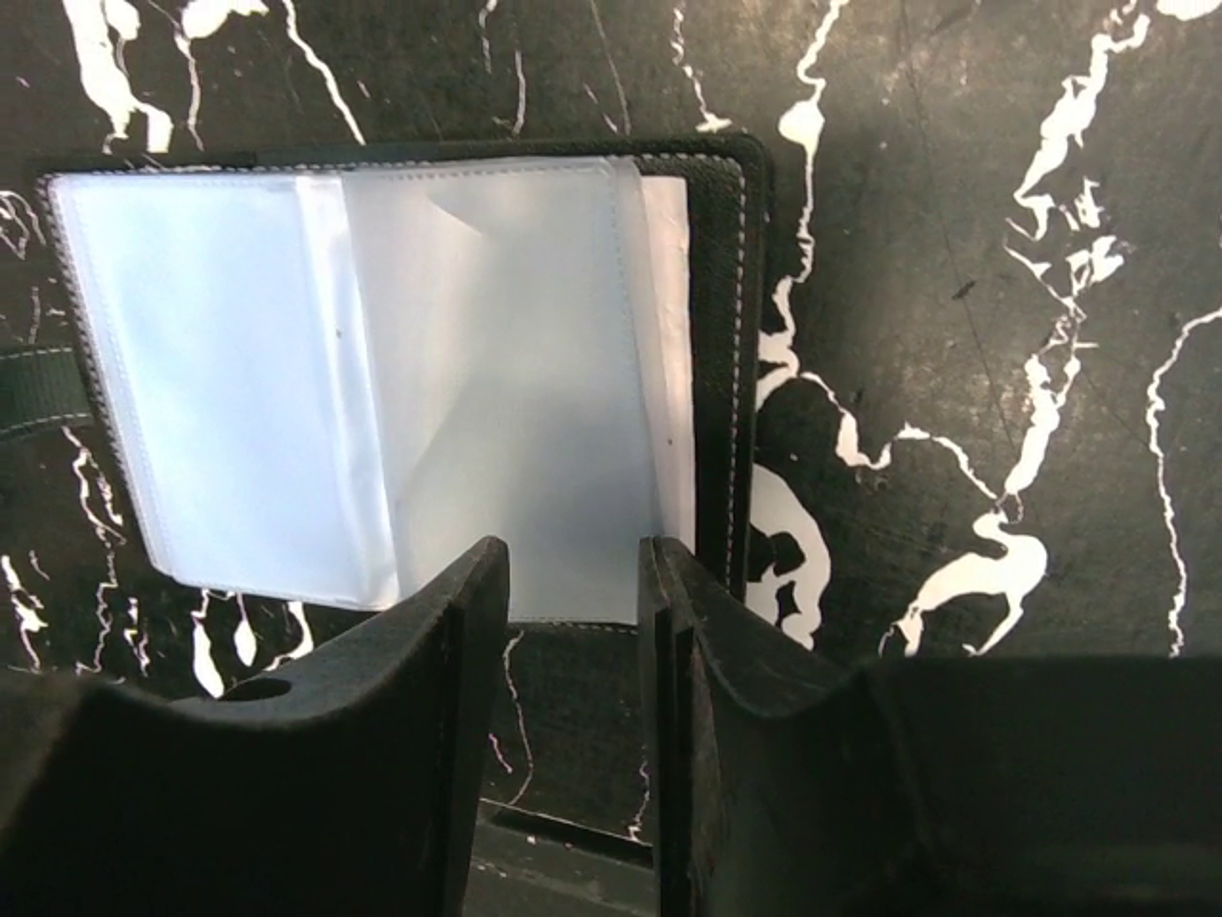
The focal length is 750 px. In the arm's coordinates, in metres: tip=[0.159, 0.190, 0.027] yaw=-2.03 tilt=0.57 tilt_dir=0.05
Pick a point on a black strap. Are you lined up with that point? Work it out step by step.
Black strap: pixel (44, 392)
Spot straight below the gripper: (586, 529)
Gap right in the picture ~ -0.140 m
Gap up in the picture ~ 0.017 m
Picture right, in the arm's axes = (cos(yaw), sin(yaw)) = (cos(-2.03), sin(-2.03)) = (-0.443, -0.896)
Picture up, in the arm's axes = (-sin(yaw), cos(yaw)) = (0.896, -0.443)
Move = gap right * picture right + gap up * picture up = -0.140 * (-0.443, -0.896) + 0.017 * (0.896, -0.443) = (0.077, 0.118) m
Goal = tip + move = (0.159, 0.190) + (0.077, 0.118) = (0.236, 0.308) m
Length of the move = sqrt(0.077**2 + 0.118**2) = 0.141 m
Lined up (within 0.02 m)? 0.141 >= 0.02, so no
